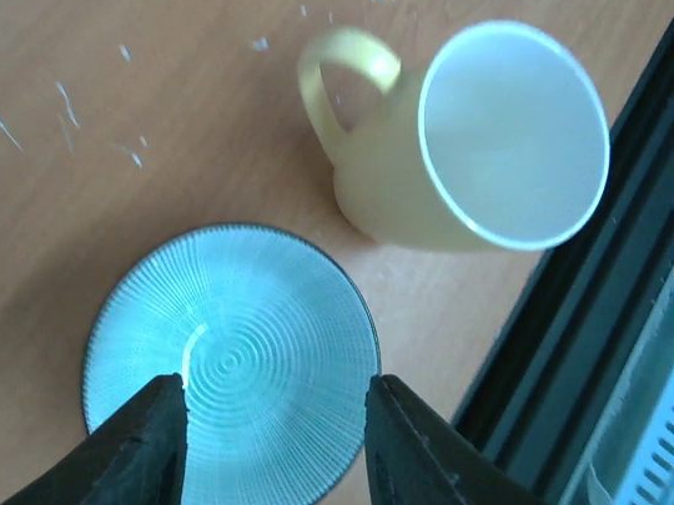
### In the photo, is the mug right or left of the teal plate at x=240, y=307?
right

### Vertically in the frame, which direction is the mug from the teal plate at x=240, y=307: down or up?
up

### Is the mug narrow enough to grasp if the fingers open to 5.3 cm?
no

